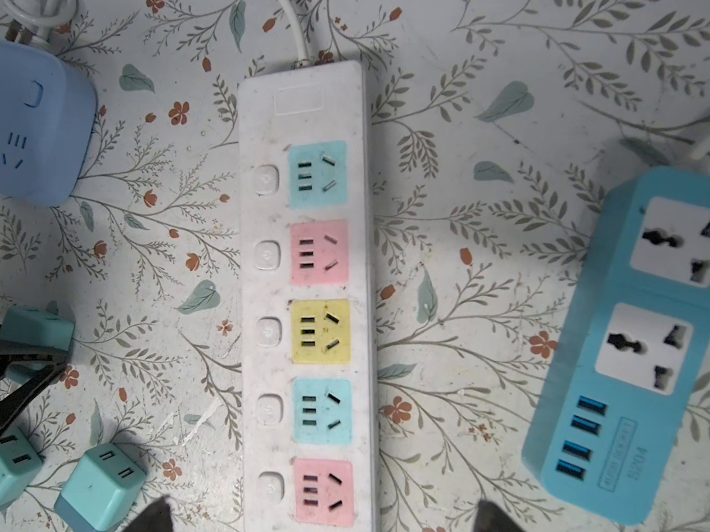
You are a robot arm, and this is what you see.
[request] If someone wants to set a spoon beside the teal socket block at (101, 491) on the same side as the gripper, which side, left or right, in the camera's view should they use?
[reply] right
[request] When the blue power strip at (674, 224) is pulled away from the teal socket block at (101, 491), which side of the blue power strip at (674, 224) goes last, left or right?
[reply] left
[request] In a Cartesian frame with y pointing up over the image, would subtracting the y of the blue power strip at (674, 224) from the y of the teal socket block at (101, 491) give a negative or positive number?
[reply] negative
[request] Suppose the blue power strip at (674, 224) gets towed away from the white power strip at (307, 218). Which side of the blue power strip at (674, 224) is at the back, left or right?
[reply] left
